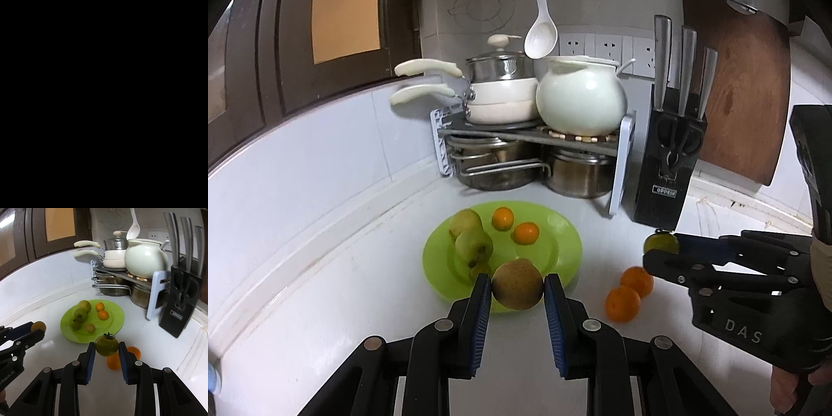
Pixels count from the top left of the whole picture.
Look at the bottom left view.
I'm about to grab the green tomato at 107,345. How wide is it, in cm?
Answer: 2.7 centimetres
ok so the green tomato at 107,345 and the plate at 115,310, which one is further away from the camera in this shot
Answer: the plate
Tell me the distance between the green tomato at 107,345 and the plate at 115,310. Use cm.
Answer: 25.5 centimetres
